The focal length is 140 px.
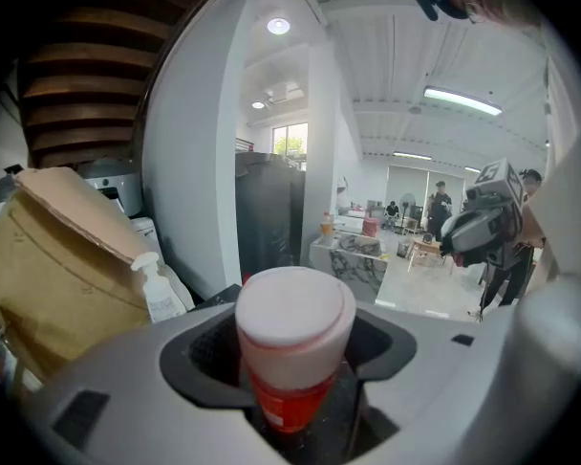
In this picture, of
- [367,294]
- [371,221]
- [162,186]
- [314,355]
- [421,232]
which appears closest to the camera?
[314,355]

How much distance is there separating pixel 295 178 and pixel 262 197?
22.70 inches

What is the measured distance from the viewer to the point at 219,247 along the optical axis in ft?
1.920

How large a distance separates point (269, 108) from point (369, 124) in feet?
11.504

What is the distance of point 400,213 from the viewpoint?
4.495 m

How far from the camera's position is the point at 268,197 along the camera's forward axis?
87.6 cm

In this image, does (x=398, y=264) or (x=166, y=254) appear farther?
(x=398, y=264)

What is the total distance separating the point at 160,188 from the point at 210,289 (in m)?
0.917

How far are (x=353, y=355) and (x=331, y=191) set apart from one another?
118.0 cm

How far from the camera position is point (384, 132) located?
304.5 cm

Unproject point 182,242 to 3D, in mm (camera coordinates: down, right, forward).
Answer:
(66, -710, 823)

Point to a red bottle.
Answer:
(290, 378)

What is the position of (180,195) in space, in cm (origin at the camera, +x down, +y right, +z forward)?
(-21.3, -63.5, 69.9)

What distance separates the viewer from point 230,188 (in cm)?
56.3

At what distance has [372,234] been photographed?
10.625ft

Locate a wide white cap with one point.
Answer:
[294, 313]

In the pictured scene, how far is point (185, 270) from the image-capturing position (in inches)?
36.69

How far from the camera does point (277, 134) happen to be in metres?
4.796

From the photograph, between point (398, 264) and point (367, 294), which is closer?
point (367, 294)
